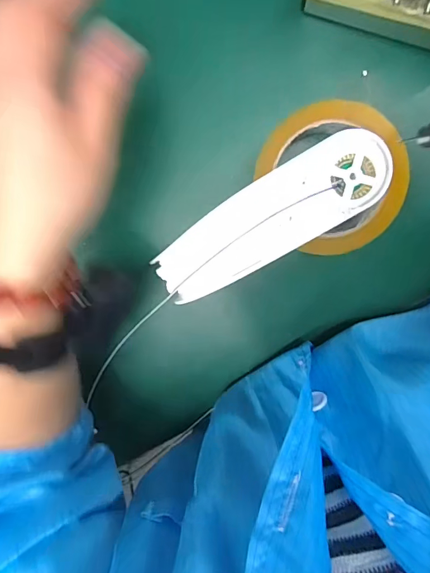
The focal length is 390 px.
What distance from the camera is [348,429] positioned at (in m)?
0.25

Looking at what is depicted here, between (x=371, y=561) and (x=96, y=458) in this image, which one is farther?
(x=96, y=458)

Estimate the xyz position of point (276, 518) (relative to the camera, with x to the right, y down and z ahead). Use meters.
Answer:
(0.030, 0.112, 0.186)

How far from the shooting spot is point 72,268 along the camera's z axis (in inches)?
9.54

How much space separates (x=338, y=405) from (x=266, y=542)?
0.12 metres

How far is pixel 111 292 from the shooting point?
0.34m

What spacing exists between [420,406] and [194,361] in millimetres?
190

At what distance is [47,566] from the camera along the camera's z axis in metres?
0.23

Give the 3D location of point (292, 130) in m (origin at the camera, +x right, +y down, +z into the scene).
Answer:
(0.054, -0.108, 0.267)

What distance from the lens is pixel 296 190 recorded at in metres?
0.25

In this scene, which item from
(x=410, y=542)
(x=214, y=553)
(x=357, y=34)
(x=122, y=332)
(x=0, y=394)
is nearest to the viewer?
(x=410, y=542)

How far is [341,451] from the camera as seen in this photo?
24.3 cm

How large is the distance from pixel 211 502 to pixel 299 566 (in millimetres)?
72

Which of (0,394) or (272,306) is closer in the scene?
(0,394)

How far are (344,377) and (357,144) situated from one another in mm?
160

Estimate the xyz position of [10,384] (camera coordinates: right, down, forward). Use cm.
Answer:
(-12.7, 6.1, 24.2)

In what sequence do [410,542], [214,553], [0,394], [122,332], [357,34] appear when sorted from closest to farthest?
[410,542]
[214,553]
[0,394]
[357,34]
[122,332]

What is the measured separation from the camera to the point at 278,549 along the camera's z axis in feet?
0.57

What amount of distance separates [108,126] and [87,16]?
54mm

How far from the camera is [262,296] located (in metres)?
0.35

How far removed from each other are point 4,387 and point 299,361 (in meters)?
0.21

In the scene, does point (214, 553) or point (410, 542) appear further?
point (214, 553)

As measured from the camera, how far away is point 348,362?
0.28 m
